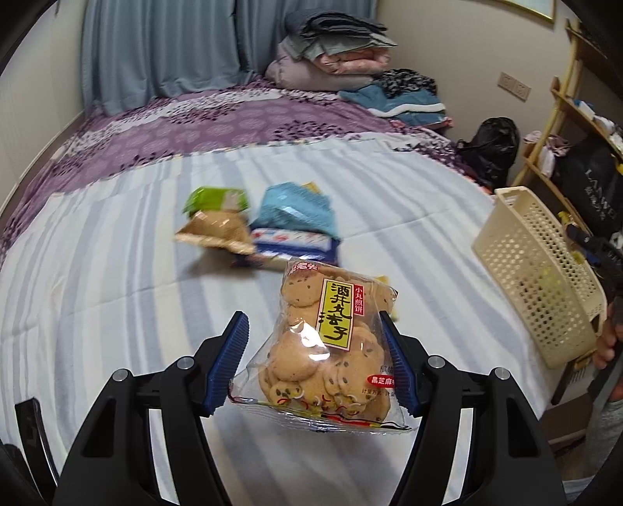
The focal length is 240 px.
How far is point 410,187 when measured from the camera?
414mm

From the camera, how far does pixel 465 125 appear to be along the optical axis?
94.0 cm

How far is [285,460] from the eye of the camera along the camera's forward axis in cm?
13.7

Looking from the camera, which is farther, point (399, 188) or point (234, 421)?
point (399, 188)

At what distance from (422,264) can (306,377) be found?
0.825ft

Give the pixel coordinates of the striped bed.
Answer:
(97, 292)

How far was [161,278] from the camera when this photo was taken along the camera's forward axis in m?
0.23

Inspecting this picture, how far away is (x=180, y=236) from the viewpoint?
0.688 feet

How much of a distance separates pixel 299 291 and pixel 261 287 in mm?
138

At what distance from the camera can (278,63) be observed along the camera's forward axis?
1.07 metres

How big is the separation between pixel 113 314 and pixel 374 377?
0.877ft

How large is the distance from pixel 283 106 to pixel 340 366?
42.40 inches

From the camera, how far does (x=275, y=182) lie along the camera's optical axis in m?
0.38

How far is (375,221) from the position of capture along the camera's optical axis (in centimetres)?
33.1

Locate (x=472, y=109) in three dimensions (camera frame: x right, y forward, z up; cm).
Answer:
(85.3, 86.2, 76.1)

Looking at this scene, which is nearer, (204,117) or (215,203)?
(215,203)

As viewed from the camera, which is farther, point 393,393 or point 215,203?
point 215,203

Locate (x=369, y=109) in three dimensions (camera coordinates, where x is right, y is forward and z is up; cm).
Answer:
(30.1, 101.2, 73.1)
